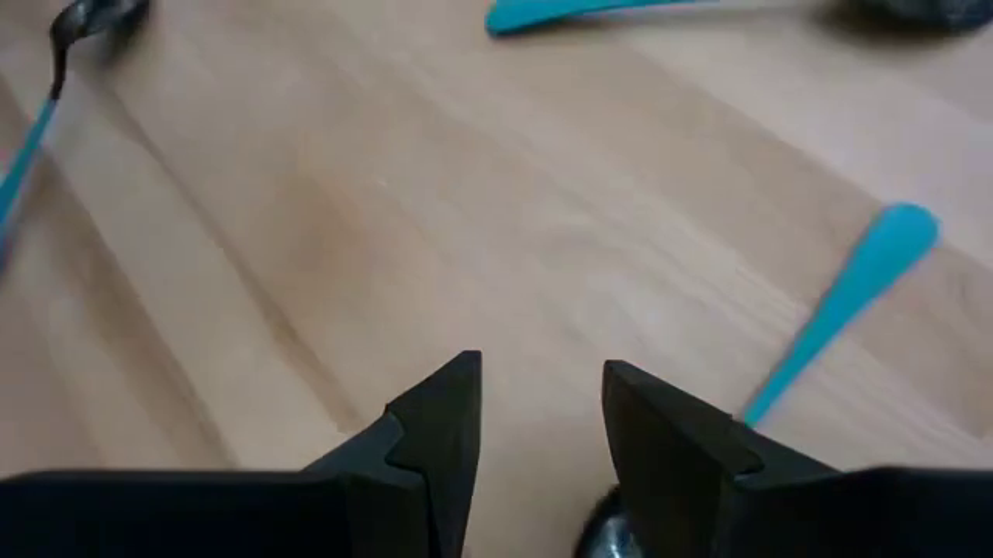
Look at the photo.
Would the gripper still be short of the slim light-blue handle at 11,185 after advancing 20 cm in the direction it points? No
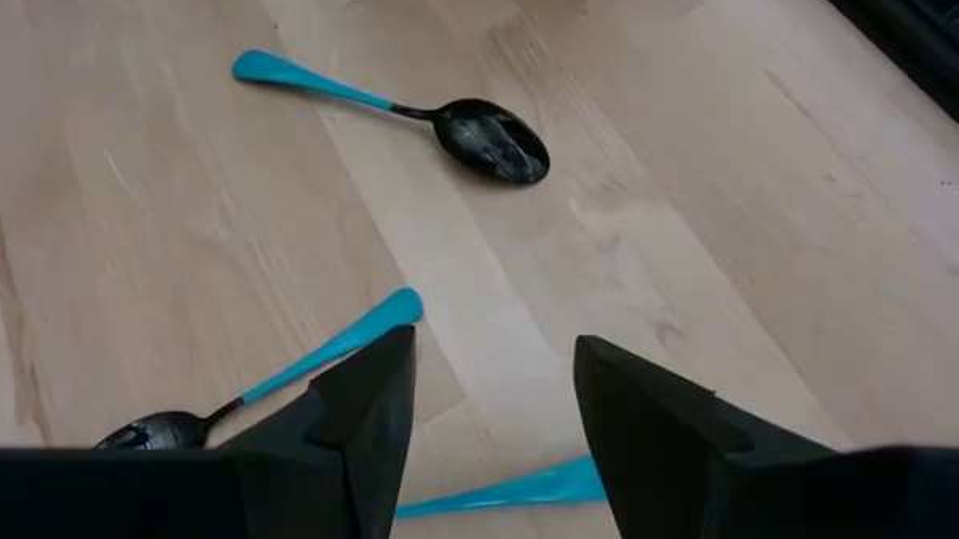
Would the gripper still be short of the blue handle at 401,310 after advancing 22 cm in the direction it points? No
